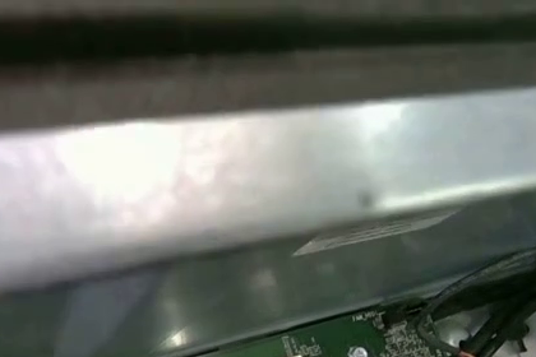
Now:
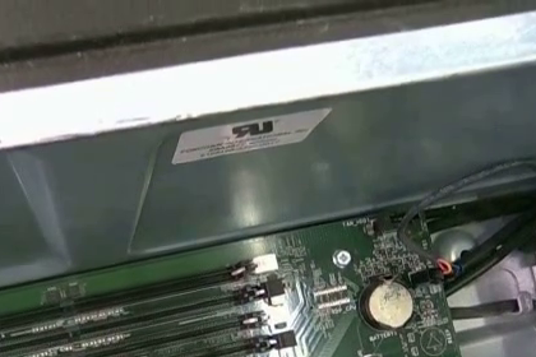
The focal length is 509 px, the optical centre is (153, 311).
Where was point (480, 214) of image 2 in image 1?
[468, 303]
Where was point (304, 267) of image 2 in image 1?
out of view
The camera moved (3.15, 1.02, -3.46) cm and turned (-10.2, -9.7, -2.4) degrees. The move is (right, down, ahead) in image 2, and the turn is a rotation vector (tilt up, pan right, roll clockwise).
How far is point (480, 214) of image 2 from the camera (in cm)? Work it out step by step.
Same point in image 1: (468, 303)
Lens distortion: small
Without the rotation = (468, 303) rotated by (10.2, 9.7, 2.4) degrees = (612, 221)
Disparity in x = 612 - 480 = 132 px
Pixels from centre = 612 - 153 = 459 px
Depth = (focal length * move right - pixels from centre * move ahead) / disparity = (509 * 3.15 - 459 * (-3.46)) / 132 = (1603.35 - (-1588.14)) / 132 = 3191.49 / 132 = 24.2 cm
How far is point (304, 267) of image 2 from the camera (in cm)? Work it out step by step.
Same point in image 1: out of view, so can't triangulate
Estimated depth ≈ 21.6 cm
